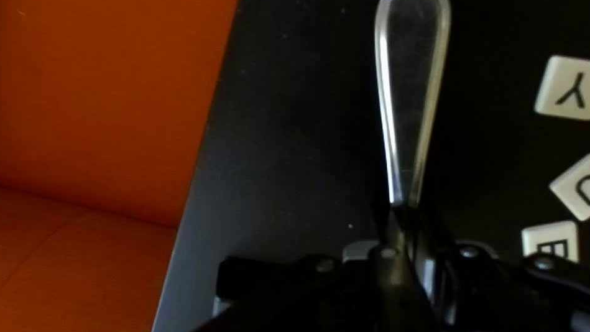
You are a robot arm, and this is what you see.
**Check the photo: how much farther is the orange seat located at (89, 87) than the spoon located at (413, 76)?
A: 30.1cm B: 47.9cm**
B

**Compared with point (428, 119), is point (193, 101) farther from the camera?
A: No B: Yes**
B

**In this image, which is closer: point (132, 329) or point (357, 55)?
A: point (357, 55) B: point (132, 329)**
A

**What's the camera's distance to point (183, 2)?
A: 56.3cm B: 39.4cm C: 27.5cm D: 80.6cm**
A

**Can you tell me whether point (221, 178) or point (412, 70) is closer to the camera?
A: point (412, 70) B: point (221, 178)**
A

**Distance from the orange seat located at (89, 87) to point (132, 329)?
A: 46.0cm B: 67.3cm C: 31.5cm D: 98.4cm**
C

